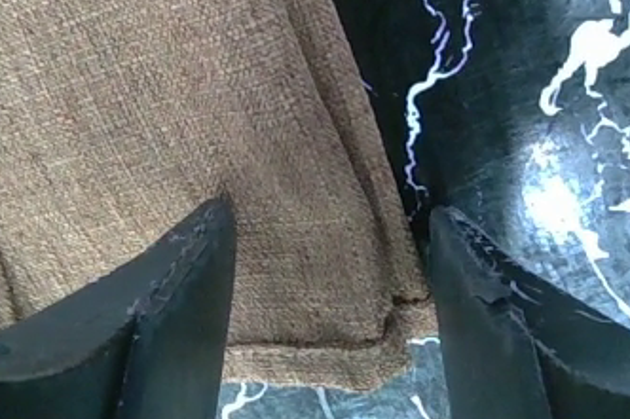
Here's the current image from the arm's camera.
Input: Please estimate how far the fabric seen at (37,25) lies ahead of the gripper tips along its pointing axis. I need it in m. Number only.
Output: 0.022
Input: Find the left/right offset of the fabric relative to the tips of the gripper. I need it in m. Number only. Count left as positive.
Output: 0.056
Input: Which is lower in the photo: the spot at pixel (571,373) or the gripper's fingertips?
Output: the spot at pixel (571,373)
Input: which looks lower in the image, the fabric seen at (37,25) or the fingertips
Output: the fingertips
